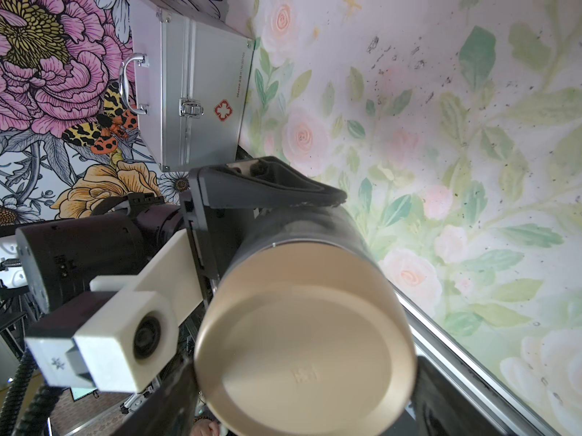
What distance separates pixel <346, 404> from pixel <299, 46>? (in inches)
The Euclidean distance from pixel <346, 404> to pixel <299, 46> measures 17.1in.
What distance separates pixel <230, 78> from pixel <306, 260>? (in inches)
The Euclidean distance from pixel <230, 78> to pixel <306, 260> measures 18.8in.
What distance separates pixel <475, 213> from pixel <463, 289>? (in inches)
The Euclidean distance from pixel <475, 213> to pixel <463, 289> measures 3.5in.
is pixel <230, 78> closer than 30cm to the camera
No.
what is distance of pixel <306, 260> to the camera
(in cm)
Seen from the camera, pixel <306, 260> lies at a depth of 8.4cm.
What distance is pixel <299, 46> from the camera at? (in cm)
The range from the camera to pixel <299, 46> is 39.0cm.
